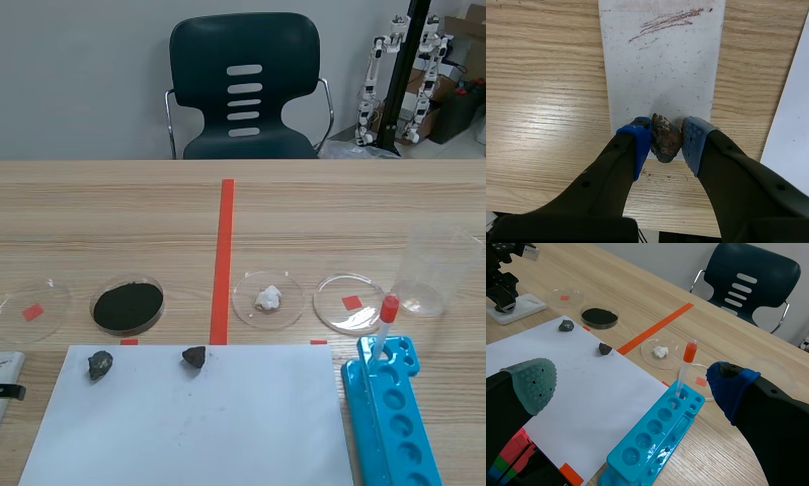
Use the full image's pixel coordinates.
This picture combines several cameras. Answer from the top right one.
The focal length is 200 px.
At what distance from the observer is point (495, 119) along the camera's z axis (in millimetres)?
148

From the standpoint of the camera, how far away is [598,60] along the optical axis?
0.391 ft

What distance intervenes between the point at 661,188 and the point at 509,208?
0.511ft

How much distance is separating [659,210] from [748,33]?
5.78 inches

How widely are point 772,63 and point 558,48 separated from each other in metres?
0.124

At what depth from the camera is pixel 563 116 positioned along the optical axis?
0.459ft

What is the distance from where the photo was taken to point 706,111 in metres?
0.114

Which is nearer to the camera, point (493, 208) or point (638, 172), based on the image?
point (638, 172)

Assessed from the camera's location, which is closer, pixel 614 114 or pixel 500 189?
pixel 614 114

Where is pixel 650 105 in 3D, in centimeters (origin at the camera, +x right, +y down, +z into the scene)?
(0.1, -1.1, 11.6)

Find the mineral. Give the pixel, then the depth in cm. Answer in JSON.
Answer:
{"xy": [663, 137], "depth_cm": 12.9}

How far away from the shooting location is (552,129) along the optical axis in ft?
0.479

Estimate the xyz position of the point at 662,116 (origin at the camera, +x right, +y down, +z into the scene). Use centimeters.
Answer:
(0.8, -0.5, 12.0)

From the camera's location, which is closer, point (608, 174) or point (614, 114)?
point (608, 174)

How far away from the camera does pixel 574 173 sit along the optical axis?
16.3 centimetres

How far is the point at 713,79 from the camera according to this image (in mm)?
105

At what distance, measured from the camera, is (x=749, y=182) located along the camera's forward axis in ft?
0.254

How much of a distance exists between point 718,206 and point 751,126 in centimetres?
5.7
